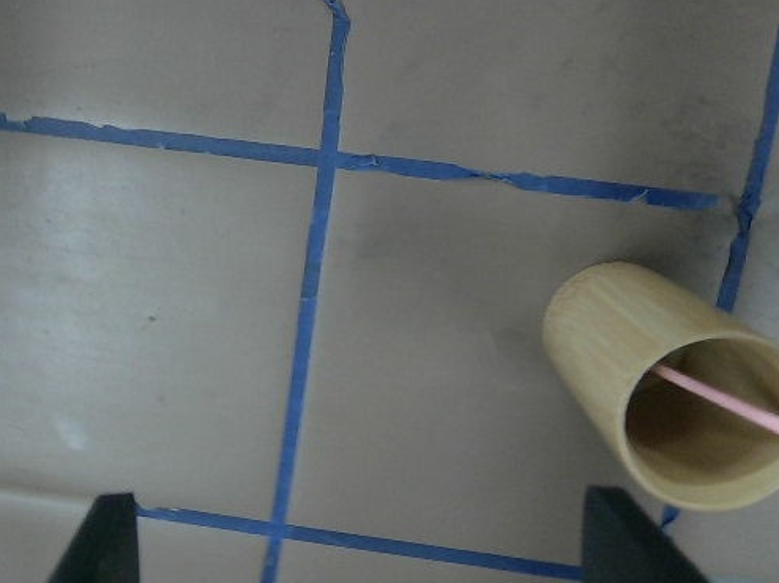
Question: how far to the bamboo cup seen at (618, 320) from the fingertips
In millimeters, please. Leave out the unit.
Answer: 231

